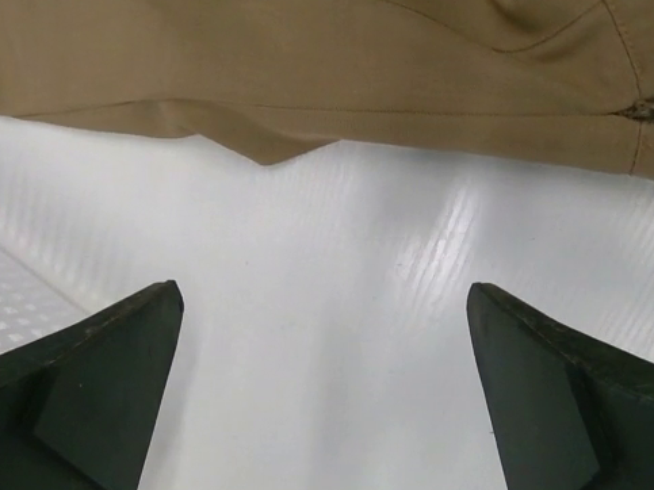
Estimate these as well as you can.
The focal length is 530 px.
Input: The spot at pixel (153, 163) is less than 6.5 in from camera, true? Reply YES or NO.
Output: NO
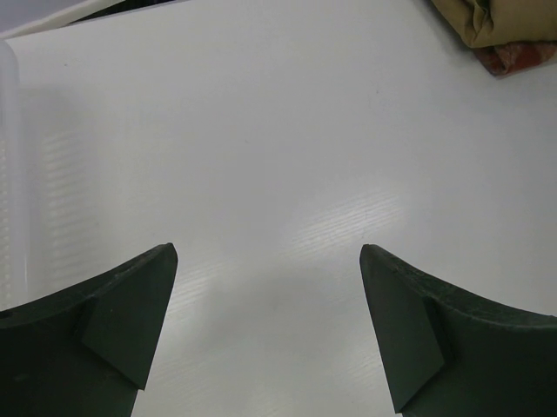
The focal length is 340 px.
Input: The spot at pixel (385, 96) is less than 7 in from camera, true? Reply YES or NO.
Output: NO
